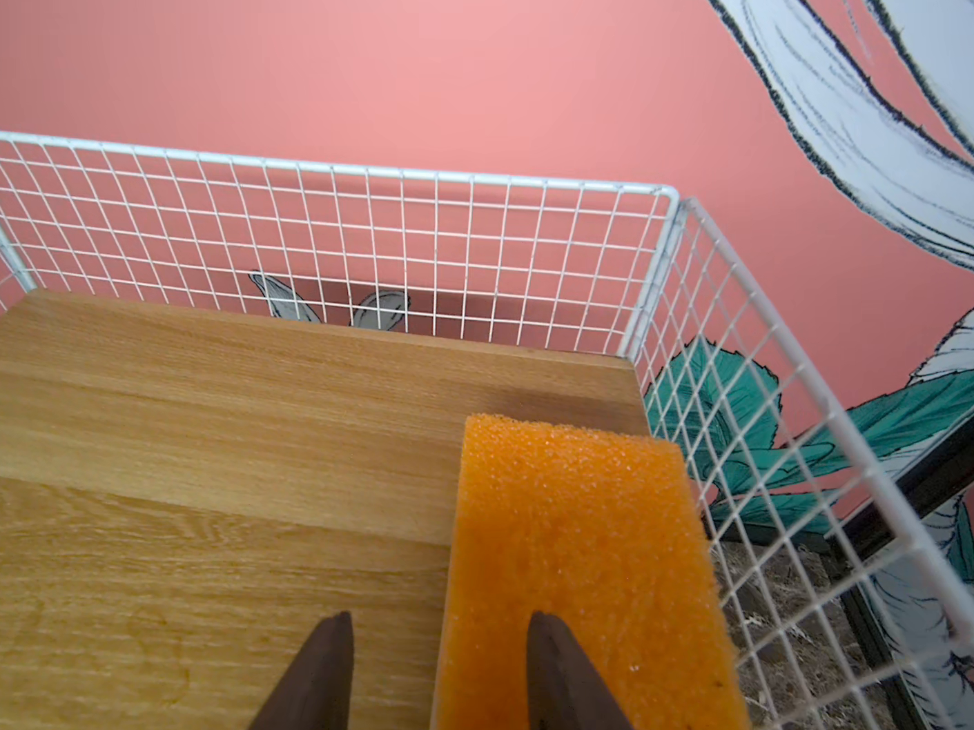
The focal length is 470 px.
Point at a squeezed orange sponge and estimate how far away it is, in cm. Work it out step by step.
Location: (581, 543)
Edges: (446, 595), (716, 595)
Span in pixels = 716 - 446 = 270 px
Actual span ≈ 6.6 cm
Distance from the camera = focal length × actual span / span in pixels = 470 × 6.6 / 270 = 11.5 cm
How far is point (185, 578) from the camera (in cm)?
13.4
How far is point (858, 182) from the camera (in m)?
0.355
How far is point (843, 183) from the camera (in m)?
0.356
